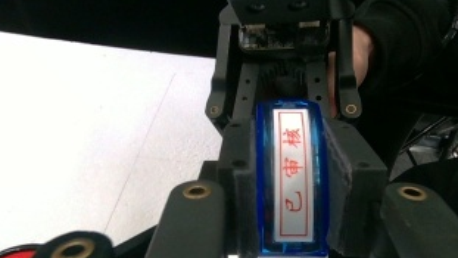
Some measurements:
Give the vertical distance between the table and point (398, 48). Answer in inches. 5.9 inches
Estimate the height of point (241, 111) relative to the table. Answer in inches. 5.9 inches
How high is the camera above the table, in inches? 9.8 inches
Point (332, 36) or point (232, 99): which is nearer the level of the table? point (232, 99)
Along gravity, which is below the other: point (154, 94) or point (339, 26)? point (154, 94)
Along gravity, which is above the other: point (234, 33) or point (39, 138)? point (234, 33)
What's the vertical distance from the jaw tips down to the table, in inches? 6.9 inches
